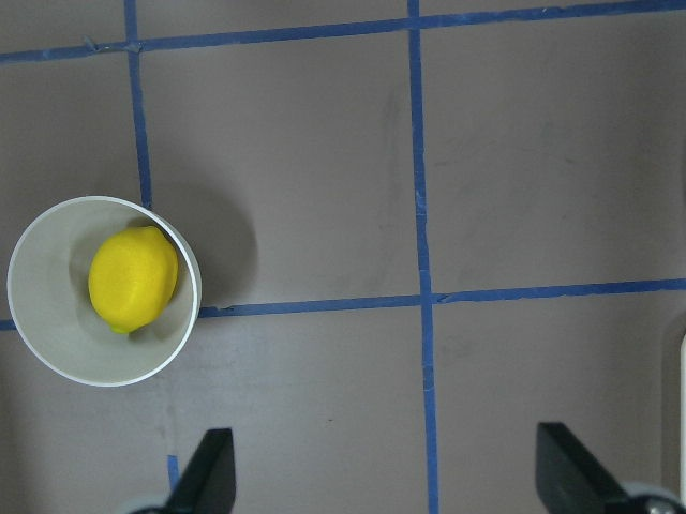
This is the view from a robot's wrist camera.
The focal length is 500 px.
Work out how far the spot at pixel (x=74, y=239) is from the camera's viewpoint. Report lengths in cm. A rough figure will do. 42 cm.
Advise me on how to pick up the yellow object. Reach in from above and grip its sides gently.
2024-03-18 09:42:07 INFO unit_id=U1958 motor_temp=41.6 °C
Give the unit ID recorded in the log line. The unit ID is U1958.
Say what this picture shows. A yellow lemon sits inside a white round container on a grey surface marked with blue tape, with dark gripper fingers at the bottom edge.
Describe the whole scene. A grey surface is divided into a grid by strips of blue tape. On the left, a white round container holds a yellow lemon-like object. Two dark gripper fingers reach in at the bottom, and the edge of something white shows at the far right.
